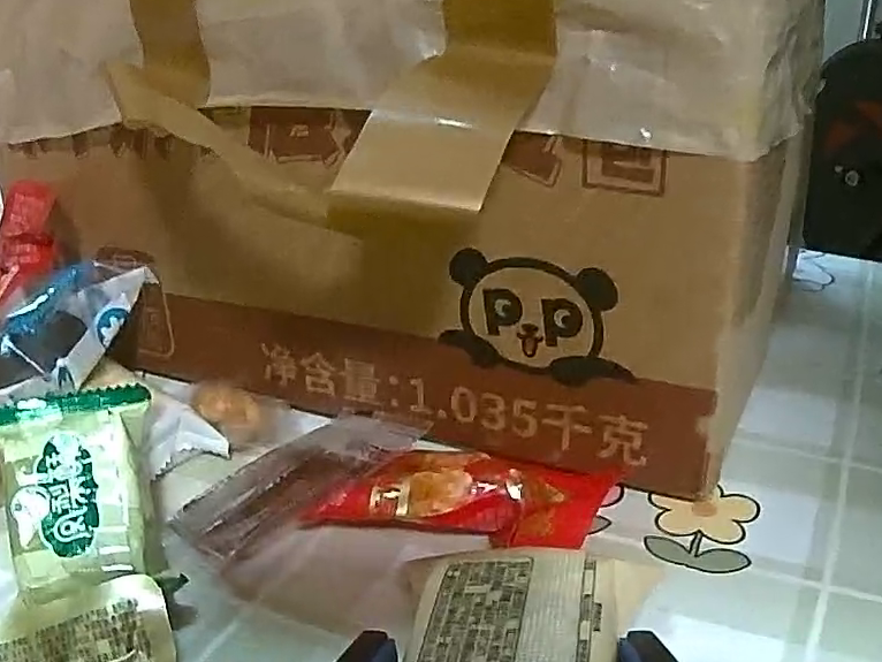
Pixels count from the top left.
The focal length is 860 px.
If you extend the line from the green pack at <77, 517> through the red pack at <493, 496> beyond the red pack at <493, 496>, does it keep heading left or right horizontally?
Right.

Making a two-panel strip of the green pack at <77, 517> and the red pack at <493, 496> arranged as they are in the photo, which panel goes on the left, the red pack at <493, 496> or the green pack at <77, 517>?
The green pack.

